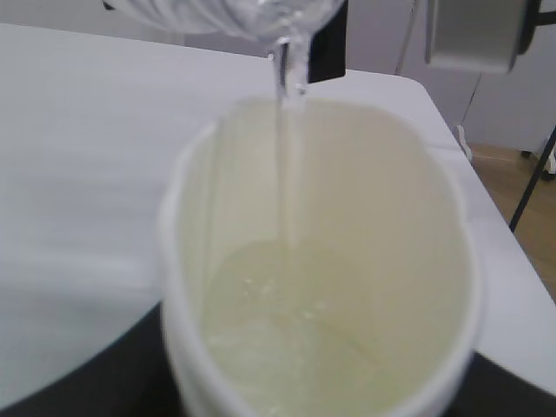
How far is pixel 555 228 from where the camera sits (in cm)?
134.6

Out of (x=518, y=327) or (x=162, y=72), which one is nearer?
(x=518, y=327)

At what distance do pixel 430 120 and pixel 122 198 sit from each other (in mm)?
282

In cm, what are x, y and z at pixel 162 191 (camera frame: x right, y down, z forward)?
(-6.8, -0.2, 25.3)

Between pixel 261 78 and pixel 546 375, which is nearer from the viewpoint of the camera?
pixel 546 375

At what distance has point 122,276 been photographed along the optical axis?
194 mm

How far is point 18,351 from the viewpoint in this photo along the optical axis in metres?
0.158

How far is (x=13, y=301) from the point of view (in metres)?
0.176

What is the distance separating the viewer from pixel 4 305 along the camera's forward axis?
6.84 inches

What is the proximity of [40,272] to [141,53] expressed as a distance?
32.6 centimetres

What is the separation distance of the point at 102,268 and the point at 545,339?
7.88 inches

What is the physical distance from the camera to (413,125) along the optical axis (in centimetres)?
34.7

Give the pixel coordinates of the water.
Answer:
(282, 166)

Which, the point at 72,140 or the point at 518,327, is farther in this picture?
the point at 72,140

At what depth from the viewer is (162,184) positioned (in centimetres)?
25.9

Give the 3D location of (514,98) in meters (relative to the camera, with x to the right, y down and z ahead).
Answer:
(0.835, -0.338, 1.521)

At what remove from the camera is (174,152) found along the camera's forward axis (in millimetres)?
292

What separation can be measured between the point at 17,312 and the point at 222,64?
0.346 meters
